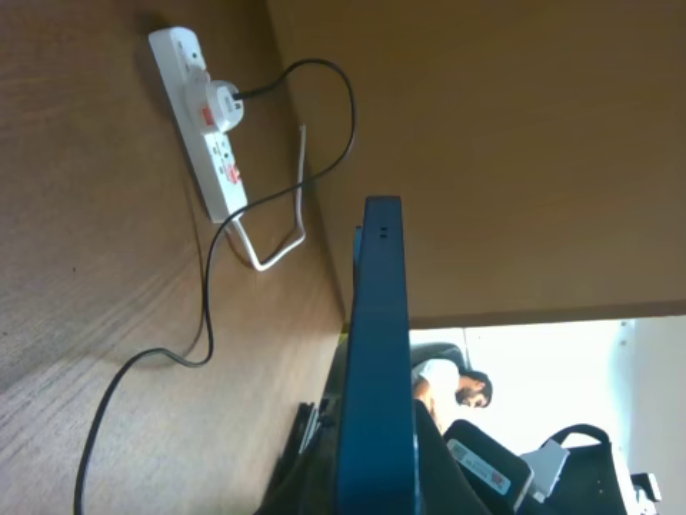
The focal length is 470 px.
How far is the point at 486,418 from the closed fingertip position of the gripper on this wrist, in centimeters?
332.5

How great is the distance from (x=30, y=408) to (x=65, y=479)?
5.7 cm

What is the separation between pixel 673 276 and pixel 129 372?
3.146 feet

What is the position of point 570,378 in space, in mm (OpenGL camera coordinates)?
(1478, -783, -2865)

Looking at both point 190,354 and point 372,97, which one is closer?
point 190,354

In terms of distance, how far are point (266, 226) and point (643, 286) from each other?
755mm

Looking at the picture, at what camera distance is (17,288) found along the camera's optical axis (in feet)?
1.04

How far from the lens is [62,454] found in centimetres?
33.0

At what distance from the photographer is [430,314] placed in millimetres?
1025

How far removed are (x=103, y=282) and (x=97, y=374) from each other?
7.1 centimetres

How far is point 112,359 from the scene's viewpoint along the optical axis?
0.38 m

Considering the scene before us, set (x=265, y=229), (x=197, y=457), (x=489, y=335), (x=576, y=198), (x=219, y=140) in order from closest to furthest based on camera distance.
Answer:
(x=197, y=457)
(x=219, y=140)
(x=265, y=229)
(x=576, y=198)
(x=489, y=335)

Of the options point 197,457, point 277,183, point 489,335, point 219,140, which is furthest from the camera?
point 489,335

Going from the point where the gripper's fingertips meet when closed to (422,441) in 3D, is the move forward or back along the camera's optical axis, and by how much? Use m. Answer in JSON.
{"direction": "back", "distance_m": 0.023}

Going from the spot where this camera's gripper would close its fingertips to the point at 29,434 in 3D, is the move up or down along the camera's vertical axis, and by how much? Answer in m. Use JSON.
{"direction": "down", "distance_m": 0.077}

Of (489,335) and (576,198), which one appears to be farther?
(489,335)

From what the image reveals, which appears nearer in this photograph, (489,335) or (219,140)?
(219,140)

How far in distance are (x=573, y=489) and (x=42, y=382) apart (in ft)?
1.11

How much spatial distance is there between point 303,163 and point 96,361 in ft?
1.99

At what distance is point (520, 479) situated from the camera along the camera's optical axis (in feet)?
0.63

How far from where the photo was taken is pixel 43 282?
0.33m

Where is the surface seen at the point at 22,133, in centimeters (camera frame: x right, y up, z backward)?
(-21.5, 8.3, -33.3)

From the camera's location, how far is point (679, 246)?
0.83 meters

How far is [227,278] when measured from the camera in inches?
22.69

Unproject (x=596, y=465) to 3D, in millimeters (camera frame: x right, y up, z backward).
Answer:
(148, -122, -256)

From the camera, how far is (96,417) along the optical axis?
1.186 feet

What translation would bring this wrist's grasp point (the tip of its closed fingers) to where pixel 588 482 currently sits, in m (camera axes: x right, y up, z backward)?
(0.132, -0.095, -0.156)
